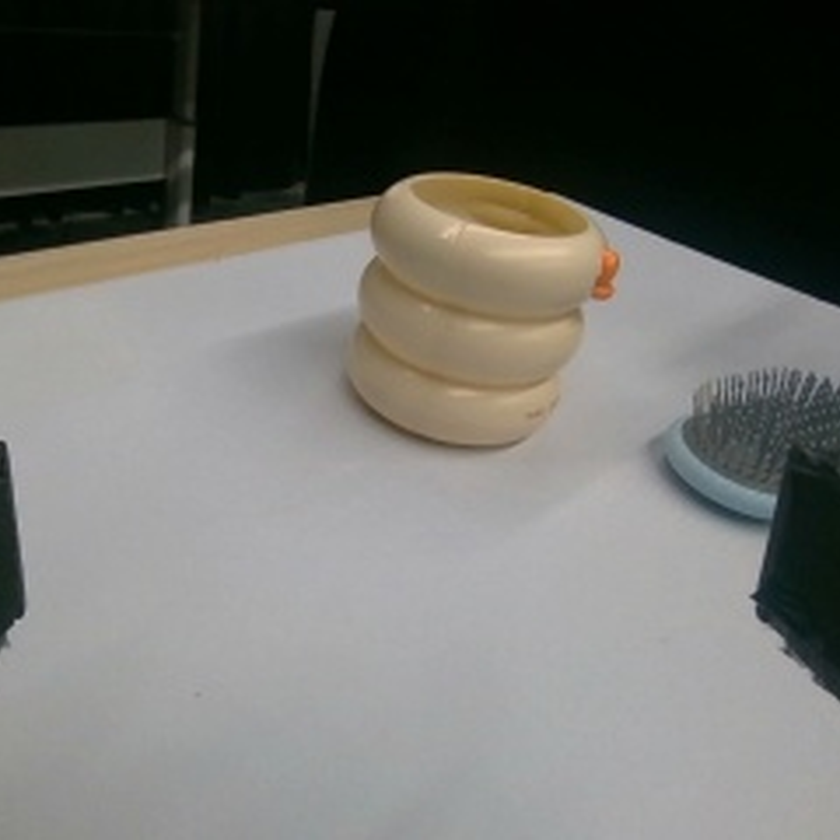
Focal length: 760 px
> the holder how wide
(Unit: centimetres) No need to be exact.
The width across the holder works out to 10 cm.
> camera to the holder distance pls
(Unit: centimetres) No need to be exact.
The distance between the lens and the holder is 30 cm.
